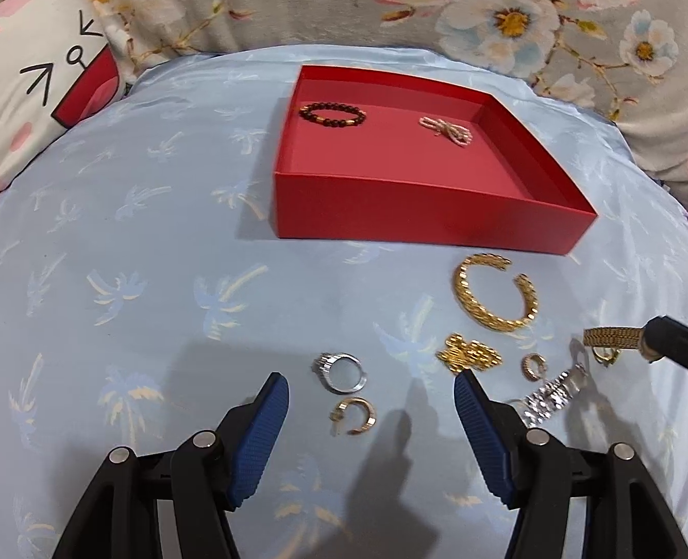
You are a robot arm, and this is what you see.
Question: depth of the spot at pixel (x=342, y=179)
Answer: Roughly 16.5 centimeters.

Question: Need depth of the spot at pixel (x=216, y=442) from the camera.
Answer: 7.2 centimeters or so.

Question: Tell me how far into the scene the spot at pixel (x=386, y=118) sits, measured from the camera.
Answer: It's about 32.9 centimeters away.

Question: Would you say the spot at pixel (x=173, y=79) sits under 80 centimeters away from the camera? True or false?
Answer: True.

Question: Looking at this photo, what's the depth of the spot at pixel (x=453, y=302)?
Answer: Somewhere near 18.4 centimeters.

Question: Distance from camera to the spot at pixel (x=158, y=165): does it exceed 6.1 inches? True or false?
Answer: True.

